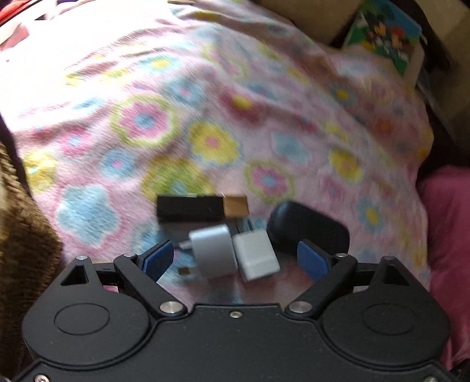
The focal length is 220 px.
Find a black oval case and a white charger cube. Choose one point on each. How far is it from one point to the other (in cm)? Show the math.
Black oval case: at (308, 232), depth: about 18.0 cm
White charger cube: at (256, 256), depth: about 17.3 cm
Difference across the image: about 4.9 cm
Depth difference = 18.0 - 17.3 = 0.7 cm
Total distance = sqrt(difference across the image^2 + depth difference^2) = sqrt(4.9^2 + 0.7^2) = 4.9 cm
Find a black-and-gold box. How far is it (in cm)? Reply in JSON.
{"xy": [194, 207], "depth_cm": 17.4}
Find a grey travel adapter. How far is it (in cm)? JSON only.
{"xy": [214, 254], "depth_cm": 14.5}
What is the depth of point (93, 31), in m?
0.259
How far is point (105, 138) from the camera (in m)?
0.182
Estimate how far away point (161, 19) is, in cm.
30.2
